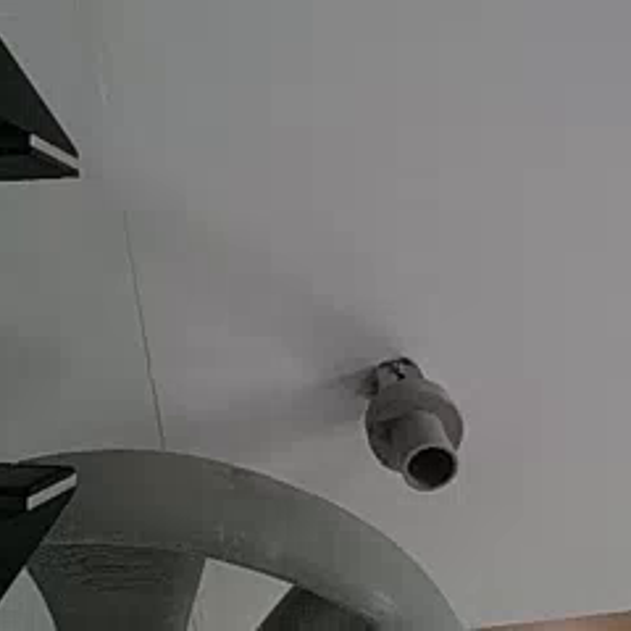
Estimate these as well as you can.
From the lens, the wheel located at 293,524 is about 19.3 centimeters away.
The 3D distance between the peg located at 411,416 and the wheel located at 293,524 comes to 19.7 centimeters.
Along the camera's viewing axis, the peg located at 411,416 is 37.7 centimeters out.
For the peg located at 411,416, the width is 6.7 centimeters.
